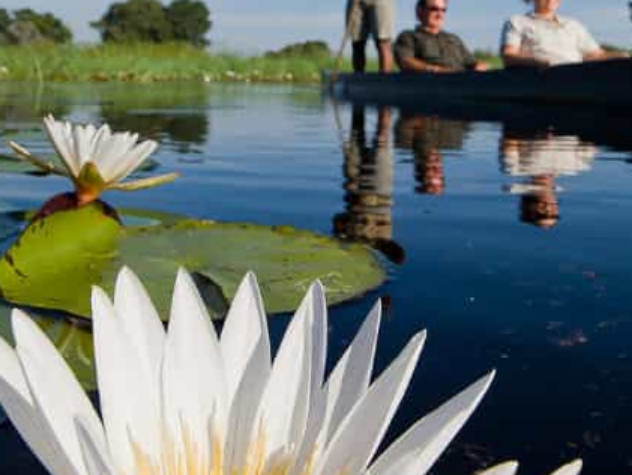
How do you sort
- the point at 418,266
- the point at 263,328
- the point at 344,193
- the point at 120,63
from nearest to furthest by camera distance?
the point at 263,328 → the point at 418,266 → the point at 344,193 → the point at 120,63

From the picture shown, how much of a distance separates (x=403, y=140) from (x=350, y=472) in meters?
5.42

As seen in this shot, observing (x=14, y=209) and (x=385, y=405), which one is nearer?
(x=385, y=405)

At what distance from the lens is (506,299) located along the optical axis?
5.53 feet

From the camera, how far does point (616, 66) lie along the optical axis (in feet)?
25.3

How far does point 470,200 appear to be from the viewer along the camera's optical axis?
123 inches

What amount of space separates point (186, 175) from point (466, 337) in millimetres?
2886

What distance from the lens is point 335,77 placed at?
1243 cm

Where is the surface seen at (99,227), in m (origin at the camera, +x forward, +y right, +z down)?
(1.80, -0.38, -0.01)

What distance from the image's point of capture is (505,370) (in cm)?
127

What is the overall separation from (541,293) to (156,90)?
15.1 metres

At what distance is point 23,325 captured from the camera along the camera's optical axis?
2.40 ft

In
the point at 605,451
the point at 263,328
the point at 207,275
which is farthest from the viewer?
the point at 207,275

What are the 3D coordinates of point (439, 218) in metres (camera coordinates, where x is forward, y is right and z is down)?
(2.72, 0.37, -0.06)

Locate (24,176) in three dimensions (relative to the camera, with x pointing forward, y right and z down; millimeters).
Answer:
(3994, -1108, -230)

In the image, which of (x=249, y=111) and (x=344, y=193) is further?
(x=249, y=111)

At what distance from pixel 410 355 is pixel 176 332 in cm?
19

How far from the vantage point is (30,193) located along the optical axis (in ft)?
11.2

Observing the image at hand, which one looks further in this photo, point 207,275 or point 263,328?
point 207,275

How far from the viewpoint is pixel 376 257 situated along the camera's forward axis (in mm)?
1916

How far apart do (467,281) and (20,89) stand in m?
13.7

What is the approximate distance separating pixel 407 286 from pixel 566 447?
84 cm

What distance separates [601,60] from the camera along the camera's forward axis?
7.78m
